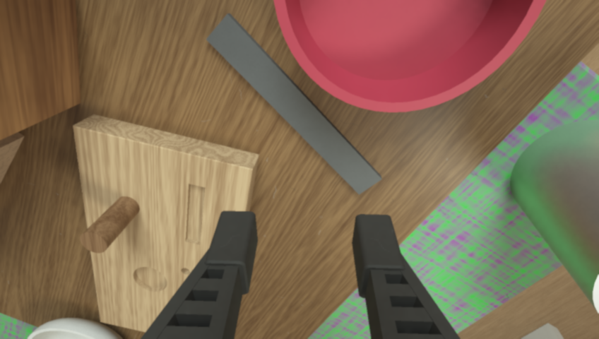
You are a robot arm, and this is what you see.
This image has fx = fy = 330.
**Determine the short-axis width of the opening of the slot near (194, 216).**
0.9 centimeters

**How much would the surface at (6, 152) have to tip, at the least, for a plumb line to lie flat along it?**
0°

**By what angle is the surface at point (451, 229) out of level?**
0°

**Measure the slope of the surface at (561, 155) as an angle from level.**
88°

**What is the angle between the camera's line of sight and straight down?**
30°

